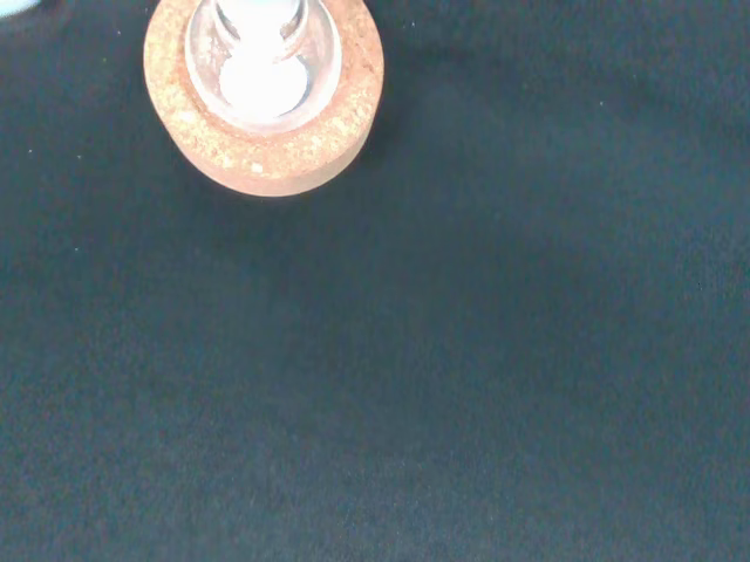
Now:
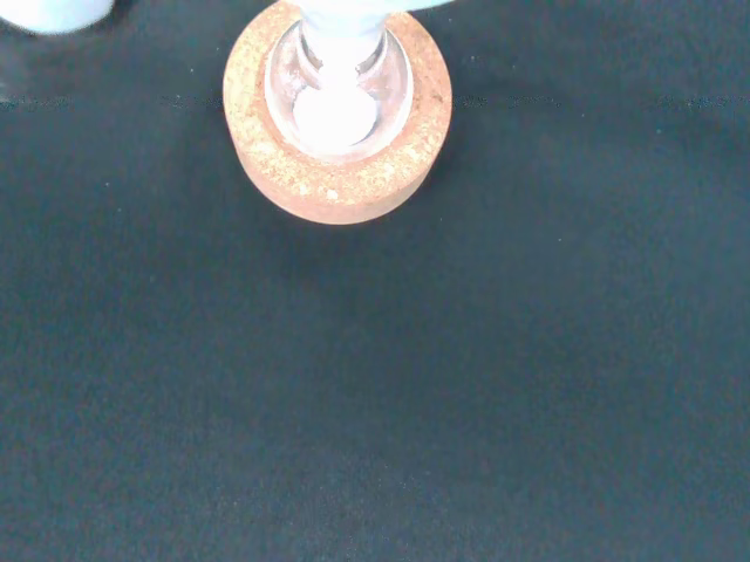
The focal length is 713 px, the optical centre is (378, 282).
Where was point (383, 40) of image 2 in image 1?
[303, 3]
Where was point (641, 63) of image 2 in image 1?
[587, 33]
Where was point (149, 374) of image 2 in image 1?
[73, 347]
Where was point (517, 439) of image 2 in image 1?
[447, 414]
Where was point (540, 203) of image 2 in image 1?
[478, 176]
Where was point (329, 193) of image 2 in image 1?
[254, 167]
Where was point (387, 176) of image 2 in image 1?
[314, 149]
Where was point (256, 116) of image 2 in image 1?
[177, 83]
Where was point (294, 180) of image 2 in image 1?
[217, 152]
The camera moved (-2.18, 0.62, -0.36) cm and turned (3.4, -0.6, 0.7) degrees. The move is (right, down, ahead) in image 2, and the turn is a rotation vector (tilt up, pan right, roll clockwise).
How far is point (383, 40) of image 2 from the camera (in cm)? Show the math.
Same point in image 1: (303, 3)
Lens distortion: small
Corrected for the turn = (303, 3) rotated by (-3.4, 0.6, -0.7) degrees = (309, 52)
Parallax in x = 309 - 383 = -74 px
Pixels from centre = 309 - 378 = -69 px
Depth = (focal length · move right - pixels from centre · move ahead) / parallax = (713 · (-2.18) - (-69) · (-0.36)) / (-74) = (-1554.34 - 24.84) / (-74) = -1579.18 / (-74) = 21.3 cm
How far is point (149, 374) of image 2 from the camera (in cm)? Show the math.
Same point in image 1: (73, 347)
Lens distortion: small
Corrected for the turn = (73, 347) rotated by (-3.4, 0.6, -0.7) degrees = (81, 393)
Parallax in x = 81 - 149 = -68 px
Pixels from centre = 81 - 378 = -297 px
Depth = (focal length · move right - pixels from centre · move ahead) / parallax = (713 · (-2.18) - (-297) · (-0.36)) / (-68) = (-1554.34 - 106.92) / (-68) = -1661.26 / (-68) = 24.4 cm
